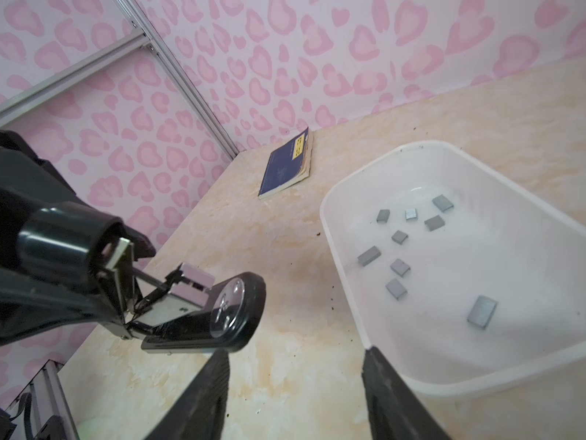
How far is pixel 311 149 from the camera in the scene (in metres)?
0.584

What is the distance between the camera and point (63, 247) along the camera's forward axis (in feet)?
0.286

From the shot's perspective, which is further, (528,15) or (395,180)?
(528,15)

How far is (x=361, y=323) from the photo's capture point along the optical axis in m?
0.192

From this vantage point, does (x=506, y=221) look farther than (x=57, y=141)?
No

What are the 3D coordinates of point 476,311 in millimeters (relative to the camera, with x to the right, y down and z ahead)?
(158, 74, 210)

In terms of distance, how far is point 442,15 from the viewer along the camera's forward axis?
417 millimetres

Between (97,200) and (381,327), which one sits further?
(97,200)

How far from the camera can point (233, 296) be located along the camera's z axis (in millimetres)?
118

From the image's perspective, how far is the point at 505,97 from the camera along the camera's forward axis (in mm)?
372

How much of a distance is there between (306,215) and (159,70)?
0.675 metres

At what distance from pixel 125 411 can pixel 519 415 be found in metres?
0.453

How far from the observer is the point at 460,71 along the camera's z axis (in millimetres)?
459

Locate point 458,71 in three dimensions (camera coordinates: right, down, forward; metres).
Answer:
(0.311, -0.260, 0.460)

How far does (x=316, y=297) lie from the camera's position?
311 mm

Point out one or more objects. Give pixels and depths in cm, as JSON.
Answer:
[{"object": "black stapler", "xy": [233, 307], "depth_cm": 11.4}, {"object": "blue booklet", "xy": [287, 164], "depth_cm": 57.4}]

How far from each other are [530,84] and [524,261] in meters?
0.310

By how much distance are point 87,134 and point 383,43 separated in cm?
72.3
